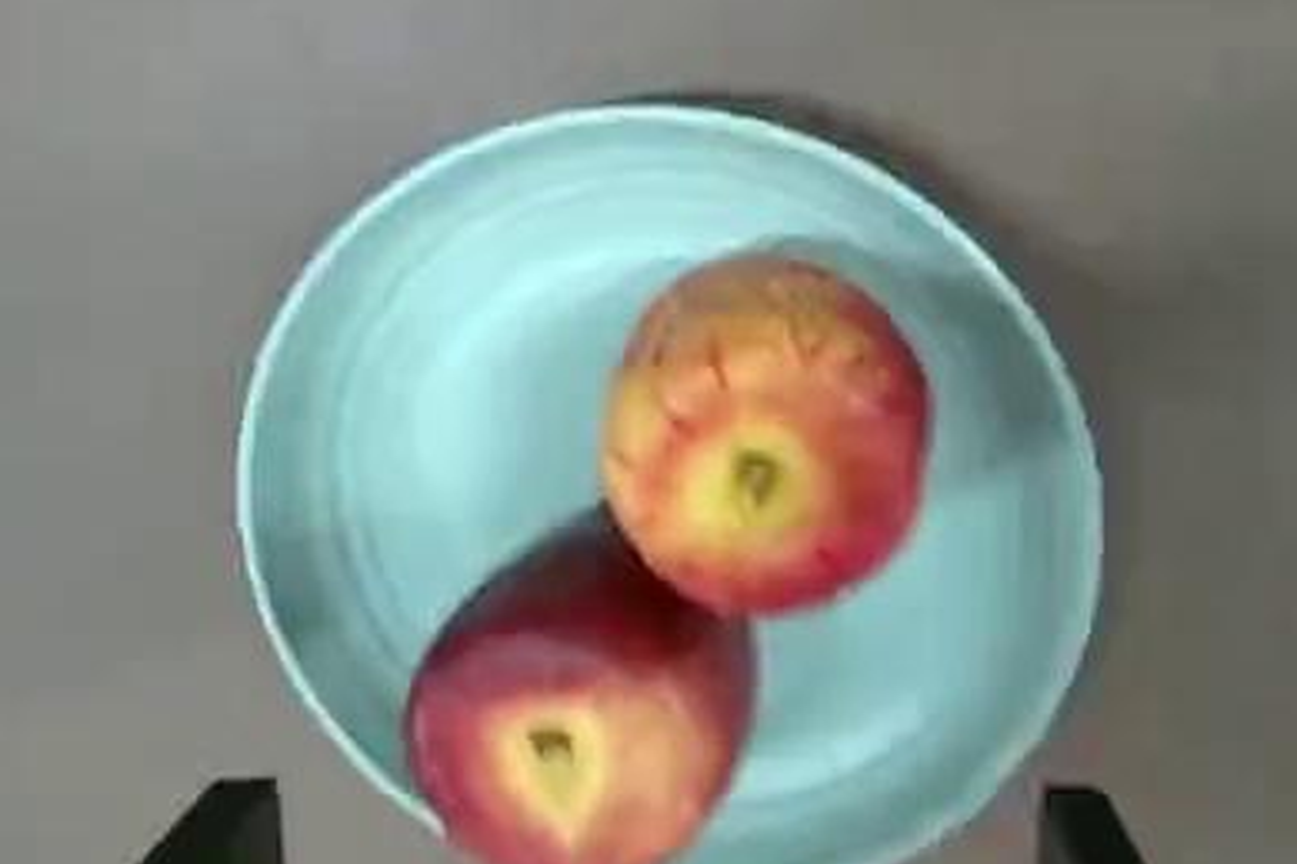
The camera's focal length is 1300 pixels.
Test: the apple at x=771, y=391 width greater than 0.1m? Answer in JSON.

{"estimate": false}

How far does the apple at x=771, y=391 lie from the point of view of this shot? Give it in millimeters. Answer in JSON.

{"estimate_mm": 244}

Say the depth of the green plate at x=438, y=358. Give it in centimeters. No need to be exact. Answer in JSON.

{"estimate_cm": 31}

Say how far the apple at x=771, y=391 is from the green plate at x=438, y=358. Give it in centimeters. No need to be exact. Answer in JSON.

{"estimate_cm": 10}

